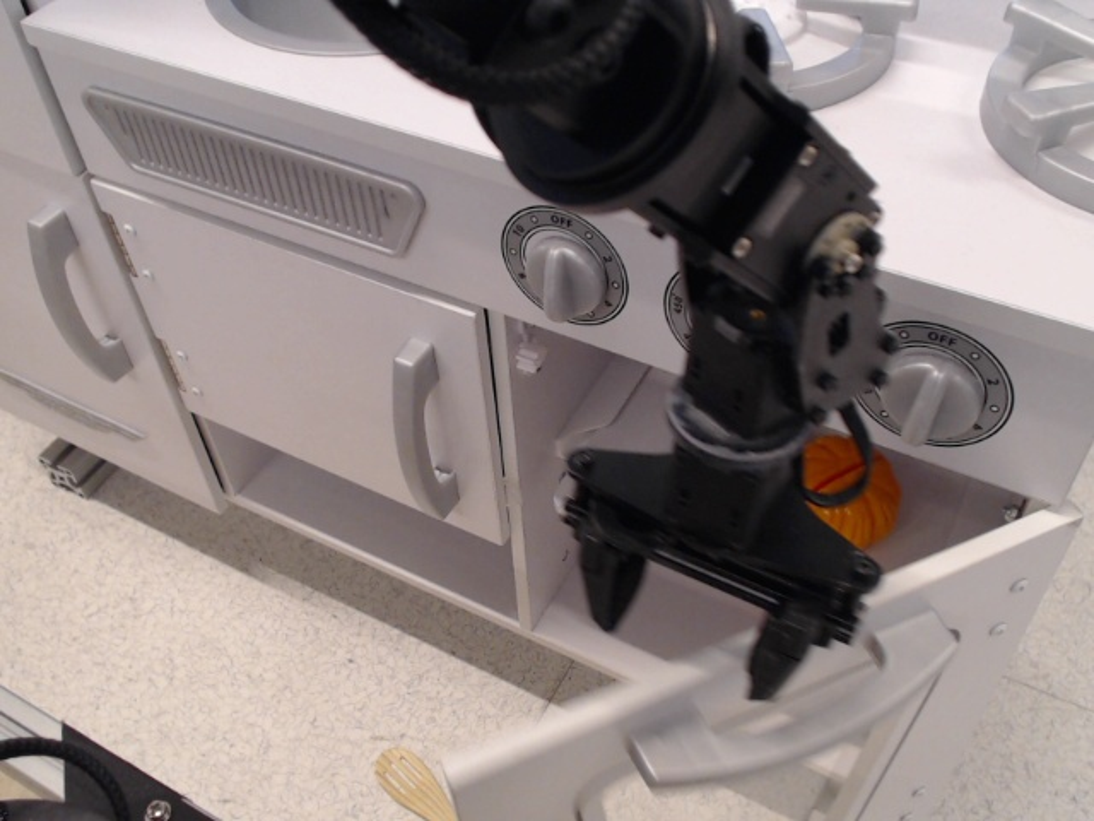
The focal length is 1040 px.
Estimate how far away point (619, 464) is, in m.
0.337
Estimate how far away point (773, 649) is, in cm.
32.5
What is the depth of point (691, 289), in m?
0.279
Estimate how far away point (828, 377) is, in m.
0.264
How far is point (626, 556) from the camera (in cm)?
33.8
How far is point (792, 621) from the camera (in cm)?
31.4
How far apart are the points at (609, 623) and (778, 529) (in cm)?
7.6
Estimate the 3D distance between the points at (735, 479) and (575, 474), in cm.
6.1
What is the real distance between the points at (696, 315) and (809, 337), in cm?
3.7
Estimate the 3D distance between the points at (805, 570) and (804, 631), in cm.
2.0
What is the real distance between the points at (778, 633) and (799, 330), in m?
0.116
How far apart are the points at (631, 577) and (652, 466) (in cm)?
5.0
